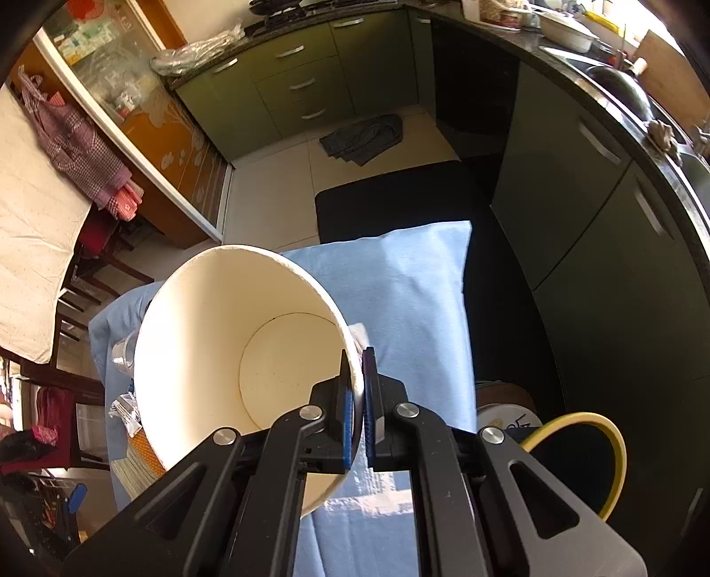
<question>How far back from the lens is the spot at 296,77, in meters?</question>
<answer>1.084 meters.</answer>
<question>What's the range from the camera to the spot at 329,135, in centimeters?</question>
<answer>149.7 centimeters.</answer>
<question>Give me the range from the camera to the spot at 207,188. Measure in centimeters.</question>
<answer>130.4 centimeters.</answer>
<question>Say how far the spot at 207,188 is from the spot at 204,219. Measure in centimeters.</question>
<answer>22.6 centimeters.</answer>
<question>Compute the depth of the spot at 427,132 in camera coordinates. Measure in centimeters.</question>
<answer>132.6 centimeters.</answer>
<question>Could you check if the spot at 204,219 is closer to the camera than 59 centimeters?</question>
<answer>No.</answer>
